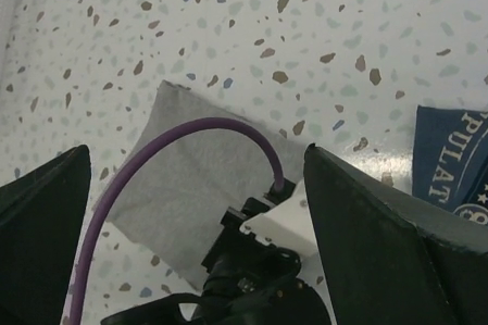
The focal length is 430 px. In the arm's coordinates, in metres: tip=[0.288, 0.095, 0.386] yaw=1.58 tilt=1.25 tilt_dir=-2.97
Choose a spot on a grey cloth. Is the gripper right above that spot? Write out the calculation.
Grey cloth: at (171, 208)
Spot straight below the gripper: (348, 224)
Offset right in the picture: about -0.220 m
Offset up in the picture: about 0.026 m
Picture right, in the arm's axes = (cos(yaw), sin(yaw)) = (cos(1.58), sin(1.58)) = (-0.009, 1.000)
Picture up, in the arm's axes = (-sin(yaw), cos(yaw)) = (-1.000, -0.009)
Move = offset right * picture right + offset up * picture up = -0.220 * (-0.009, 1.000) + 0.026 * (-1.000, -0.009) = (-0.024, -0.220) m
Goal = tip + move = (0.288, 0.095) + (-0.024, -0.220) = (0.264, -0.125) m
Distance to move = sqrt((-0.024)^2 + (-0.220)^2) = 0.221 m
Lined up (within 0.02 m)? 0.221 >= 0.02, so no
